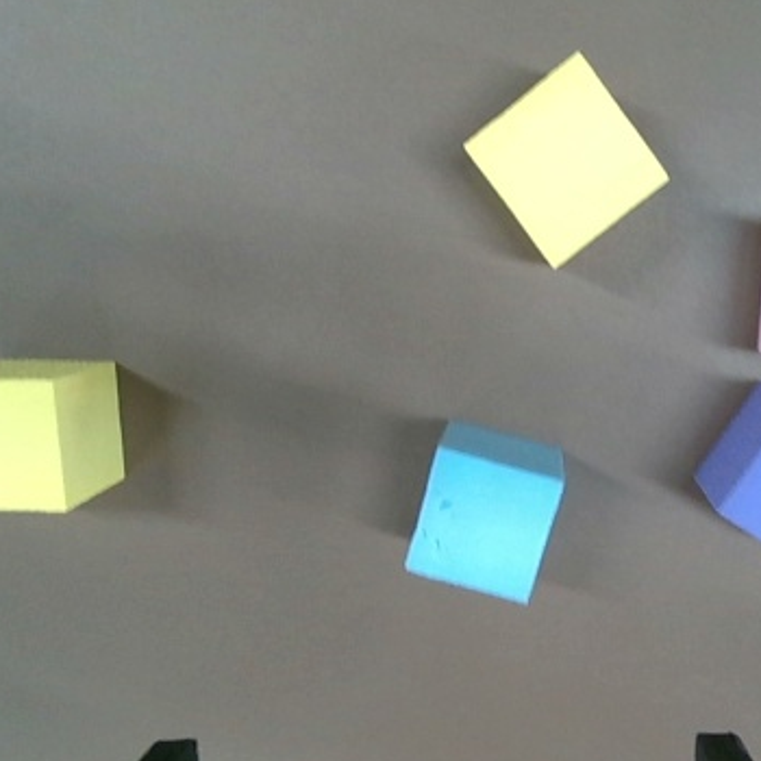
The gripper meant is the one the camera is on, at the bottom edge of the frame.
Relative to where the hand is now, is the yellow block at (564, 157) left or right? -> Right
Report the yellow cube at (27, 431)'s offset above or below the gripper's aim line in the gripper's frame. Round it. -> Up by 0.04m
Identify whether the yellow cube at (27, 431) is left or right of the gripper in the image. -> Left
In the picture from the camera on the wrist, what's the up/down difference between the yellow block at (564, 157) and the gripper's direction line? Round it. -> Up by 0.15m
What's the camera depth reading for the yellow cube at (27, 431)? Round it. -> Approximately 0.37m
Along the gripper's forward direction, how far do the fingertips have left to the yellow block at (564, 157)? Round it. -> Approximately 0.20m
